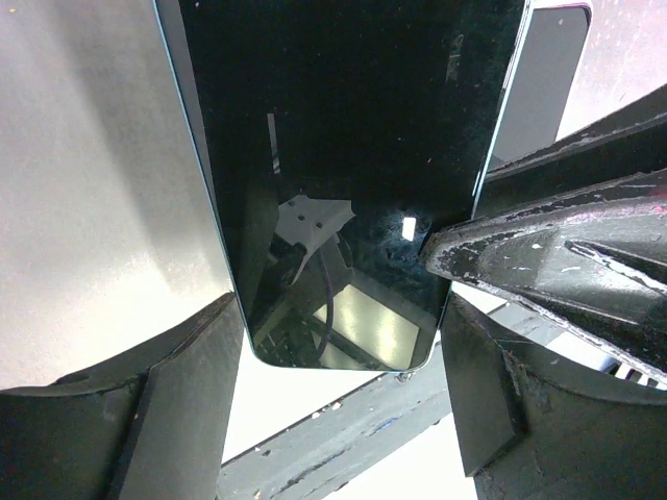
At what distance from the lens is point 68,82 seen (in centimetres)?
12.2

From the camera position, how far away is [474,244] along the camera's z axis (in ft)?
0.331

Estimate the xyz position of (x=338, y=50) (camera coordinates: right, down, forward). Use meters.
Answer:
(0.000, -0.039, 0.078)

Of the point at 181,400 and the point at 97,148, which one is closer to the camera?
the point at 181,400

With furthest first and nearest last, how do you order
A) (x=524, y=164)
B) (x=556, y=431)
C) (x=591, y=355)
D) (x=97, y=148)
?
(x=591, y=355), (x=97, y=148), (x=524, y=164), (x=556, y=431)

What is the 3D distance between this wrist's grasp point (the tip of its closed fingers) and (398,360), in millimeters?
32

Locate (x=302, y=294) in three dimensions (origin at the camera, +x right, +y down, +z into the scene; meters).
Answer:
(-0.011, 0.014, 0.128)

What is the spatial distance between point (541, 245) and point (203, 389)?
91mm

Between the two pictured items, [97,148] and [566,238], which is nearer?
[566,238]

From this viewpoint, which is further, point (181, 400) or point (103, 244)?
point (103, 244)

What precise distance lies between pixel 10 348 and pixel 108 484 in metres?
0.117

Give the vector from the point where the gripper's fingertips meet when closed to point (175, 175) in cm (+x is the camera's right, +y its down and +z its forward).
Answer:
(-6.2, -4.7, 0.4)

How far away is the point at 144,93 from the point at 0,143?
0.044 meters

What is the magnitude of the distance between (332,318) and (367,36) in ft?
0.287

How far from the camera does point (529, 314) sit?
41.1 centimetres

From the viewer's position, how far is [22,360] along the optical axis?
0.155 metres

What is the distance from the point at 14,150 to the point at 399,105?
11.8 cm

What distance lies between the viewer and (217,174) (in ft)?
0.328

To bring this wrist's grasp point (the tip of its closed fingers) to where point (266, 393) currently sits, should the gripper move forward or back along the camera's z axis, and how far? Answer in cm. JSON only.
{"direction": "forward", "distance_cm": 9.6}

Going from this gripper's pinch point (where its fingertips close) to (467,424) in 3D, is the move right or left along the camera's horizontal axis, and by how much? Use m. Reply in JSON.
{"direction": "right", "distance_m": 0.035}

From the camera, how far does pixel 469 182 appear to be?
0.324 ft

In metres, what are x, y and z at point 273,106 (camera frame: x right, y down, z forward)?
(-0.014, -0.031, 0.087)

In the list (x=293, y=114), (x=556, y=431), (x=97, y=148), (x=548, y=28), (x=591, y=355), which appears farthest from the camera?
(x=591, y=355)

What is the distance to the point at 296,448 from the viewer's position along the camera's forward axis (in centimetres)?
29.0

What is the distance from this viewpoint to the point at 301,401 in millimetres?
270

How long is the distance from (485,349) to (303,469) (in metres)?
0.260

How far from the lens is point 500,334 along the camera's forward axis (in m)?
0.101
